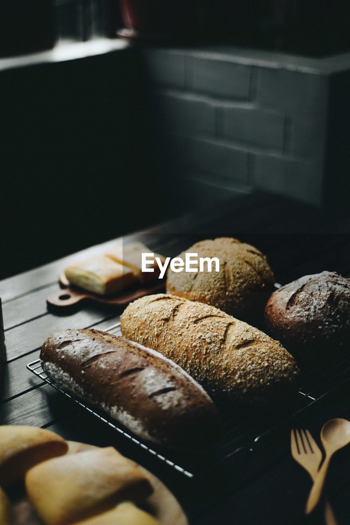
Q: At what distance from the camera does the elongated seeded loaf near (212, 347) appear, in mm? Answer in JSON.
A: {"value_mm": 998}
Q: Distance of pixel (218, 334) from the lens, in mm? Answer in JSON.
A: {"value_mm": 1009}
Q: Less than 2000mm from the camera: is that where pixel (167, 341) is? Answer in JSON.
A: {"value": true}
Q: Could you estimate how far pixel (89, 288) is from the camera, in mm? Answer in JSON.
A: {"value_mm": 1244}
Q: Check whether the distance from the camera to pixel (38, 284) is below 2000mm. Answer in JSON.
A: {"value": true}
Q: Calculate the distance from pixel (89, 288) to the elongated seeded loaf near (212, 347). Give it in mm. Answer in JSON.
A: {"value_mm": 305}
